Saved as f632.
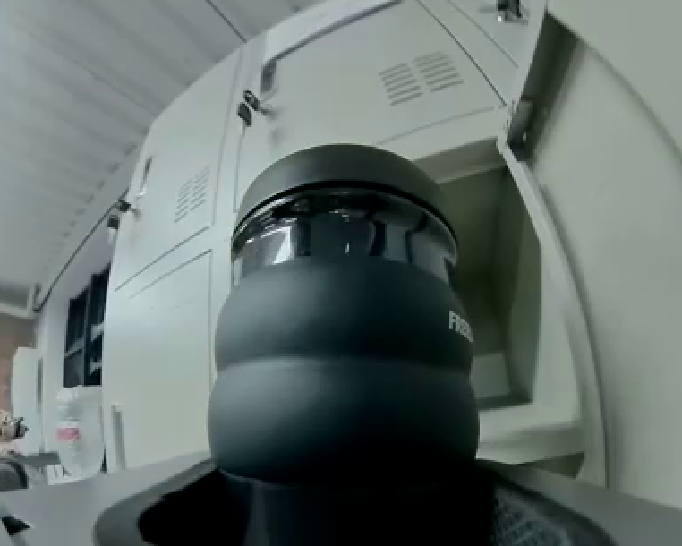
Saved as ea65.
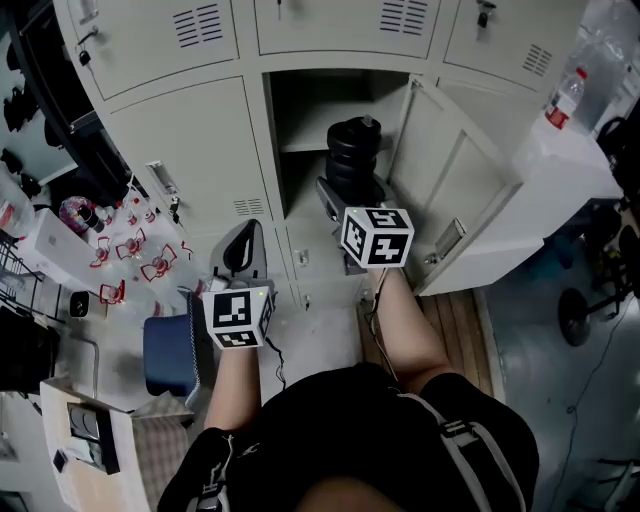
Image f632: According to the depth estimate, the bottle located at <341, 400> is 2.6 inches from the camera.
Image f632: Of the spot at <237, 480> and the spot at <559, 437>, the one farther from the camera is the spot at <559, 437>.
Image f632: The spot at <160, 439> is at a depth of 9.1 inches.
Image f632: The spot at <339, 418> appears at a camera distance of 2.5 inches.
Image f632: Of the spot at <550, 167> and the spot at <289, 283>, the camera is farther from the spot at <550, 167>.
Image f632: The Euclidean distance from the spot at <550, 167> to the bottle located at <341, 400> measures 7.3 inches.
